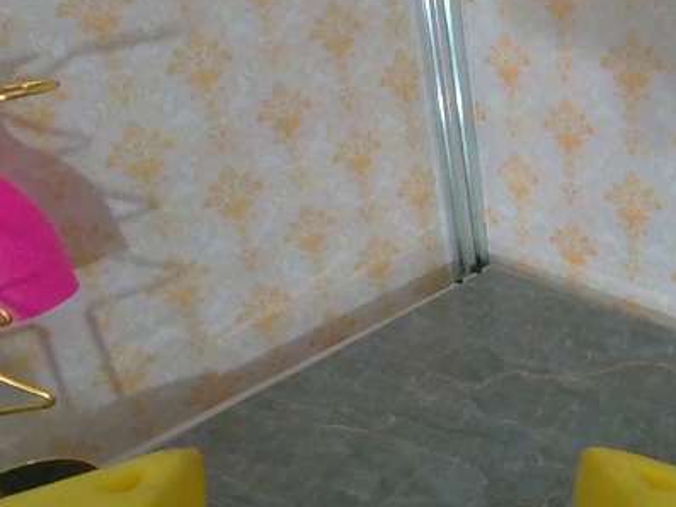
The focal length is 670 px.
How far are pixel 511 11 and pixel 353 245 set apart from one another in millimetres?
289

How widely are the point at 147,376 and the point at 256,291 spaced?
5.06 inches

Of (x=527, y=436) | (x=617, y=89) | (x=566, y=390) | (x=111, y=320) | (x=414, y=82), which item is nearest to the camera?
(x=527, y=436)

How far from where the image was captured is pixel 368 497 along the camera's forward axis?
1.513ft

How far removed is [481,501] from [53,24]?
0.471 m

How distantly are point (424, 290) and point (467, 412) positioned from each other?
11.23 inches

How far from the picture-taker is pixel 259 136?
2.085 feet

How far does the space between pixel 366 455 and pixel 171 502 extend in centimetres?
43.5

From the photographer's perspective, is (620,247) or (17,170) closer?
(17,170)

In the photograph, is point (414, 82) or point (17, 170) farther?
point (414, 82)

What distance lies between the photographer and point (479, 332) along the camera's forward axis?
0.618 m

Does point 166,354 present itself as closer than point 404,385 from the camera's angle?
No

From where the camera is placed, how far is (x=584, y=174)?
0.619m

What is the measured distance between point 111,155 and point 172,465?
1.723ft

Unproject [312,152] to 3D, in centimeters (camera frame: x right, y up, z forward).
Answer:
(-2.5, 10.2, 66.8)

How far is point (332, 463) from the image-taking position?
0.499 meters

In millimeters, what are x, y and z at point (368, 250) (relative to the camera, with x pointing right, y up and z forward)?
(35, 3, 737)

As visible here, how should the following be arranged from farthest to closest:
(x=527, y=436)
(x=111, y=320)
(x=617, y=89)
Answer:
1. (x=111, y=320)
2. (x=617, y=89)
3. (x=527, y=436)

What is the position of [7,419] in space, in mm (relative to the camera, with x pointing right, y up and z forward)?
(-276, -139, 583)

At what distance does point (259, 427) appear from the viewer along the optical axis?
55.7cm

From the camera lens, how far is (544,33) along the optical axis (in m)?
0.600

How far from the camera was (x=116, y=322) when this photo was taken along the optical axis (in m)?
0.610

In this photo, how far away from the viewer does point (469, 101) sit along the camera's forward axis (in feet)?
2.348
